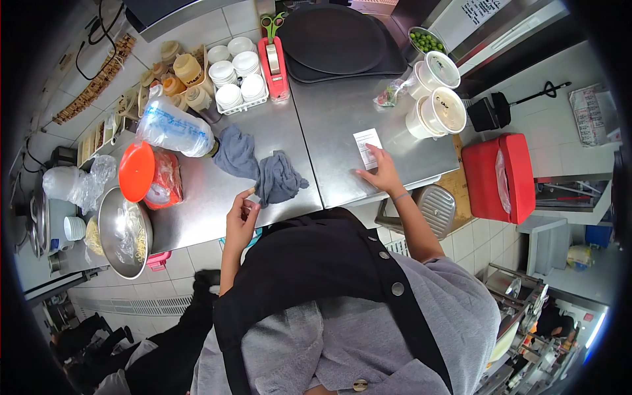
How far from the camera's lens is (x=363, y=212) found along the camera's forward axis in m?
1.45

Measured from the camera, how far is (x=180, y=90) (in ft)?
1.32

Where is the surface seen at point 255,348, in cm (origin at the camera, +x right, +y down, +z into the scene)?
(-6.7, 15.6, 15.8)

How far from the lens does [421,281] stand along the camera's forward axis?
0.638 feet

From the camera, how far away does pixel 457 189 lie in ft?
4.97

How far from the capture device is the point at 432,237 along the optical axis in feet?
1.32

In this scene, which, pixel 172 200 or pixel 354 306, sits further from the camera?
pixel 172 200

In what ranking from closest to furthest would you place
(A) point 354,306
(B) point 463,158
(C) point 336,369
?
(C) point 336,369
(A) point 354,306
(B) point 463,158

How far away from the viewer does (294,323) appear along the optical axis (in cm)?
17.0

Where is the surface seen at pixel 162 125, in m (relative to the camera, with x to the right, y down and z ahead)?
(-0.292, -0.134, 0.273)

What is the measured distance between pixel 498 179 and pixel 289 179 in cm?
152.0

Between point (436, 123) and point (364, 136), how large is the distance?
9.48 inches

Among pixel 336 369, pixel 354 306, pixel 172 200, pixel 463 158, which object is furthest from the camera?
pixel 463 158

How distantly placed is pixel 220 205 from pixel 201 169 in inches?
5.09

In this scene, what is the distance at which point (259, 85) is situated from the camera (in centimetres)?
48.9

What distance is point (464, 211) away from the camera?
1.53 m

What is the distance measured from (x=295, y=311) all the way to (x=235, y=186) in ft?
1.48

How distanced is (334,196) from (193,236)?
45.6 cm

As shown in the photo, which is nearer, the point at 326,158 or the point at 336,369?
the point at 336,369

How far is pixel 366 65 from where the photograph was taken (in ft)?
1.92

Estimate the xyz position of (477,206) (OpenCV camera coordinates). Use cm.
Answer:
(141.7, 8.0, 141.8)

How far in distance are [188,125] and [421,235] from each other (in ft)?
1.83

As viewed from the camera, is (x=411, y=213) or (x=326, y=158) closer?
(x=411, y=213)
